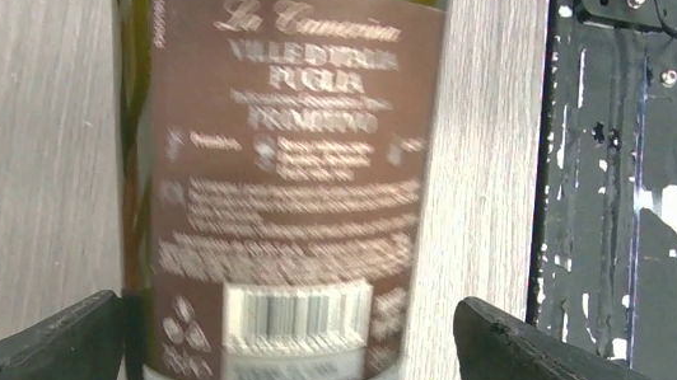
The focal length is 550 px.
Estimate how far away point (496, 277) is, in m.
0.329
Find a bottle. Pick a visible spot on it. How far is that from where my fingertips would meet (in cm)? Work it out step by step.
Where the fingertips would meet: at (286, 304), depth ≈ 14.9 cm
Bottle: at (279, 26), depth ≈ 9.2 cm
Ahead = object depth − fingertip depth = 9.2 − 14.9 = -5.7 cm
Right of the fingertips ≈ 0.0 cm
Down from the fingertips ≈ -5.4 cm
Straight-line distance = √(ahead² + right² + down²) = √((-5.7)² + 0.0² + (-5.4)²) = 7.9 cm
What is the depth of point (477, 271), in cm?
32.8
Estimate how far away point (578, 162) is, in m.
0.342
